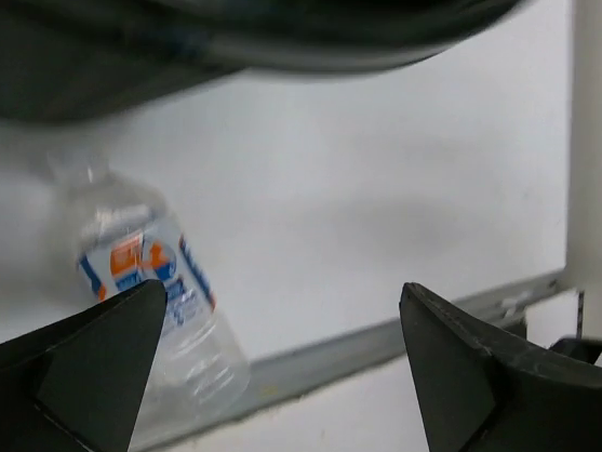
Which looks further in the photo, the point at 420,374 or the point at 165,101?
the point at 165,101

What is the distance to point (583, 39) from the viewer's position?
0.736m

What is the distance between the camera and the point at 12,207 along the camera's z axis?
0.262m

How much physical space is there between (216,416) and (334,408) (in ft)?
0.427

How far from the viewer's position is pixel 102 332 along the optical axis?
9.8 centimetres

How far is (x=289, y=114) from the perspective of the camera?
386 millimetres

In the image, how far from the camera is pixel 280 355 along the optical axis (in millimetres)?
389

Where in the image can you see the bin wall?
(229, 24)

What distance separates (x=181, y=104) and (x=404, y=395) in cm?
39.6

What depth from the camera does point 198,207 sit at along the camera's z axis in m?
0.337

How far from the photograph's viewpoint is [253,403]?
1.221 feet

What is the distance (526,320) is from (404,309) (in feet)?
2.061

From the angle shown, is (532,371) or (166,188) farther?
(166,188)

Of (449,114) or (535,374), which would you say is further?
(449,114)

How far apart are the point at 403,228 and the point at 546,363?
41.4 centimetres

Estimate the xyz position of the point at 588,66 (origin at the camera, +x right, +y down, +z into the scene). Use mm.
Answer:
(489, -271, 732)

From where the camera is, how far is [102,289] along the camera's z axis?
0.243 m

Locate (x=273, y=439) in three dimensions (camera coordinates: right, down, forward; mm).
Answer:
(-25, 196, 381)
